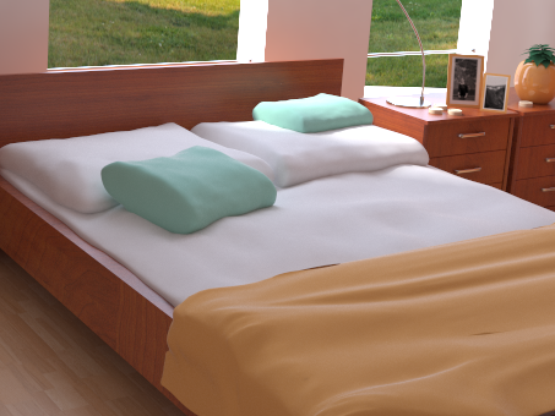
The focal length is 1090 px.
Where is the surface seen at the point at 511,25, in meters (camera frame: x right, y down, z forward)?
(1.04, -0.82, 4.85)

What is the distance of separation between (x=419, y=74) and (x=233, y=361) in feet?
15.9

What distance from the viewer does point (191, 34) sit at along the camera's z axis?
623 cm

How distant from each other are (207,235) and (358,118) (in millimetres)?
1096

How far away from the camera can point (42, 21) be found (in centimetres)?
357

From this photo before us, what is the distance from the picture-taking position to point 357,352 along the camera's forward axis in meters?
2.16

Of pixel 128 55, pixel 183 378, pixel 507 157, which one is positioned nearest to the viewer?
pixel 183 378

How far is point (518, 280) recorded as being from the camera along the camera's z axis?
2587 millimetres

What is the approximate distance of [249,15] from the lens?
13.7 feet

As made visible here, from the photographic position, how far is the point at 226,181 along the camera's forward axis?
2.93 meters

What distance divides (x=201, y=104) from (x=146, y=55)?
8.26 ft

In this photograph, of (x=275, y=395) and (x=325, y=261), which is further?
(x=325, y=261)

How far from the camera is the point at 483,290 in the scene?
2489 millimetres

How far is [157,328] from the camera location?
7.90 feet

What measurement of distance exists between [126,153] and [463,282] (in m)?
1.13

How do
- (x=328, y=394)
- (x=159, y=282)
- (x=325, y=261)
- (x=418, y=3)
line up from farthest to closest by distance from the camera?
(x=418, y=3)
(x=325, y=261)
(x=159, y=282)
(x=328, y=394)

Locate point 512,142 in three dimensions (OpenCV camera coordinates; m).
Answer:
(0.86, -0.24, 4.05)

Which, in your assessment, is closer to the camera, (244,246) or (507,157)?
(244,246)

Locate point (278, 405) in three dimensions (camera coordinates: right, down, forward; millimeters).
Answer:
(1, 360, 2032)

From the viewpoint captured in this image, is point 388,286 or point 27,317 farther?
point 27,317

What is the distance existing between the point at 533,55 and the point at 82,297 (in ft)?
7.15

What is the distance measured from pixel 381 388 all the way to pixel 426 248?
778 mm

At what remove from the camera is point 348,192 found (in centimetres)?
326
